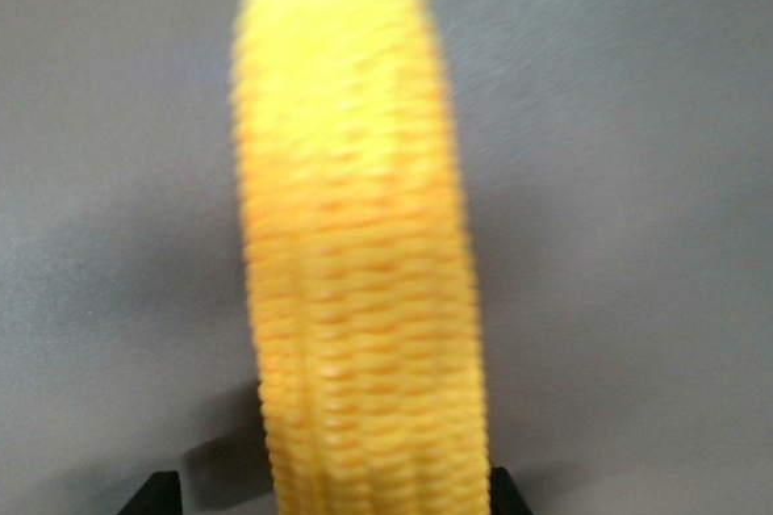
> What depth does the camera see the corn at pixel (360,267) at?
Options: 21.4 centimeters | 10.3 centimeters
10.3 centimeters
> Before grasping the corn at pixel (360,267), what lateral and vertical alignment move is needed?
Options: 0.9 centimeters to the right and 7.1 centimeters down | 0.9 centimeters to the right and 7.1 centimeters up
0.9 centimeters to the right and 7.1 centimeters up
